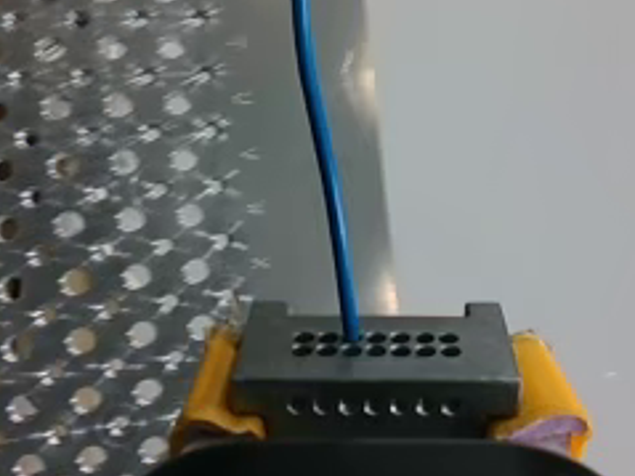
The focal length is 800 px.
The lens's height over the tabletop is 29.5 cm.
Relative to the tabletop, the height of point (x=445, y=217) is 0.0 cm.
